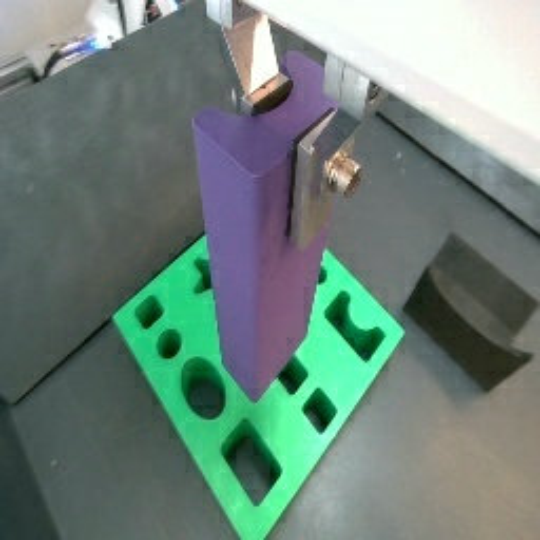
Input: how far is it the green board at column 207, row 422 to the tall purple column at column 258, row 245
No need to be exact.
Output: 9 inches
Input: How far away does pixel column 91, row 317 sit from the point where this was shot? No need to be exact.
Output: 16 inches
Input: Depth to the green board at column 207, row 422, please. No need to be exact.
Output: 12 inches
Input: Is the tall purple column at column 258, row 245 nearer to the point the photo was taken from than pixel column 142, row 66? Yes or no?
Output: Yes
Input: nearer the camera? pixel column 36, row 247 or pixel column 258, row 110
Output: Pixel column 258, row 110
